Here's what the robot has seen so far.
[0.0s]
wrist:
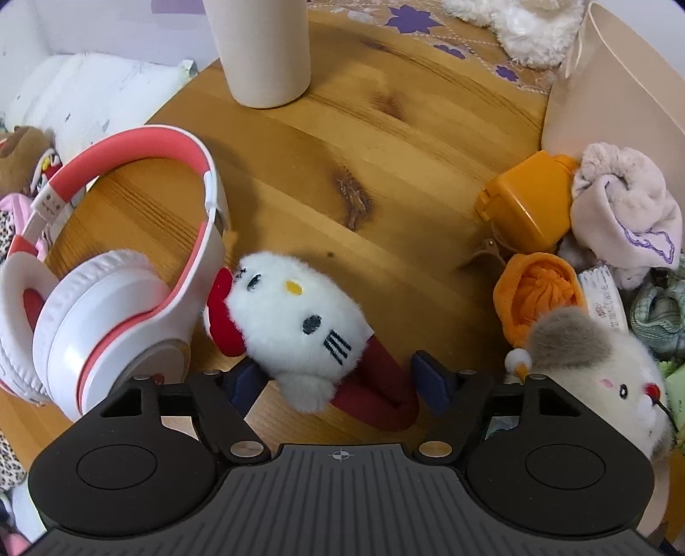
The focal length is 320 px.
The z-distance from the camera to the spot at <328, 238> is 0.181 m.
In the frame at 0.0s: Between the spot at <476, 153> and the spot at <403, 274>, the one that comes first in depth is the spot at <403, 274>.
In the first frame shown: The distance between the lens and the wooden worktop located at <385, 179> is 0.191 m.
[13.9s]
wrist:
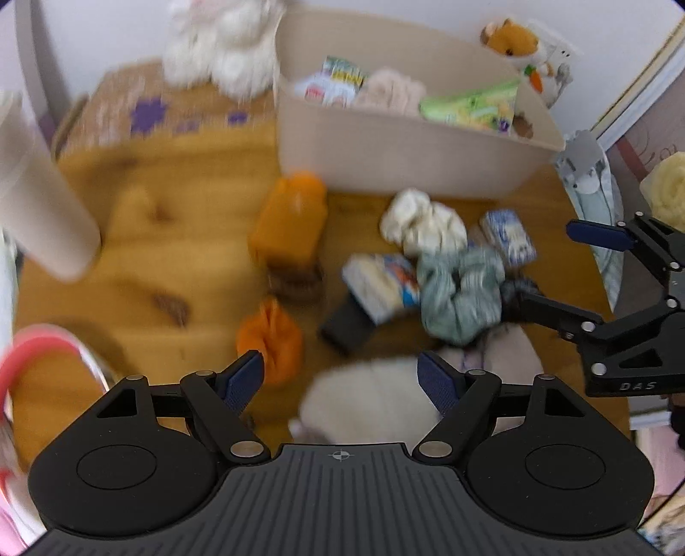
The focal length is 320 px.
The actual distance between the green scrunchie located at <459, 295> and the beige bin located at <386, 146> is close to 0.132 m.
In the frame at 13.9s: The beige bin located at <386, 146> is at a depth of 0.245 m.
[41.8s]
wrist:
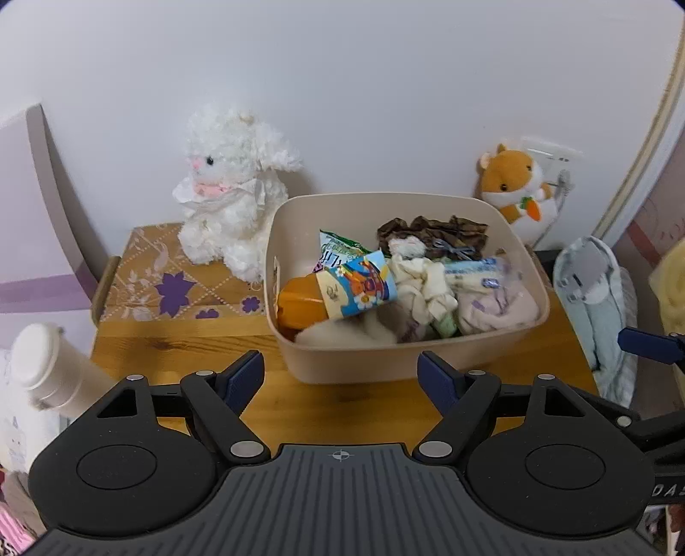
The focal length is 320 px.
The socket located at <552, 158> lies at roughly 0.474 m from the camera.
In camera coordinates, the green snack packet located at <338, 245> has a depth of 0.403 m.
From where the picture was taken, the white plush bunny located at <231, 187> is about 0.343 m away.
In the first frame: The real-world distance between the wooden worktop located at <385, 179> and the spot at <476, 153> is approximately 0.073 m.
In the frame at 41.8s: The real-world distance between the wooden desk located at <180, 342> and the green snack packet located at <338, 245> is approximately 0.245 m.
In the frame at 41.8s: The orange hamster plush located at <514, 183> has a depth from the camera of 0.430 m.
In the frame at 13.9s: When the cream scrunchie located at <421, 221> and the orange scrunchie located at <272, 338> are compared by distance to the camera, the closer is the orange scrunchie.
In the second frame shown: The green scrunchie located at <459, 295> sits 0.228 m from the camera.
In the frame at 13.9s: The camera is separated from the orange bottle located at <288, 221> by 0.248 m.
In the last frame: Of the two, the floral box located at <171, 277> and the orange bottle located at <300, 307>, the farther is the floral box.
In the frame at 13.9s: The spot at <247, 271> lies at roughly 0.266 m from the camera.
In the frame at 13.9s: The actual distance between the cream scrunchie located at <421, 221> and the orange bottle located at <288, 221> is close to 0.122 m.
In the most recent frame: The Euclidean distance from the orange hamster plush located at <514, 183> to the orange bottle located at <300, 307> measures 0.377 m.
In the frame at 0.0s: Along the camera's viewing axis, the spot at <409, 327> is 0.163 m out.
